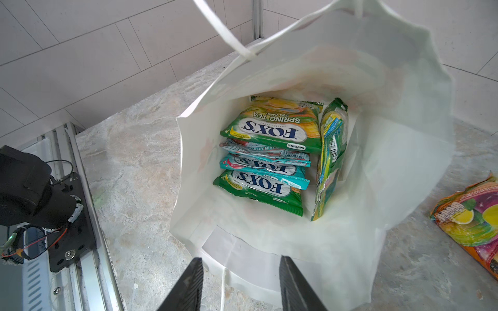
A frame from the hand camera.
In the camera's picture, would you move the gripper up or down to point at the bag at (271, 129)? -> up
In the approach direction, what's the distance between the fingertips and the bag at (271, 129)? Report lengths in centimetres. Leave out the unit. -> 17.0
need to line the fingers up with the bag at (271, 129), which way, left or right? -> right
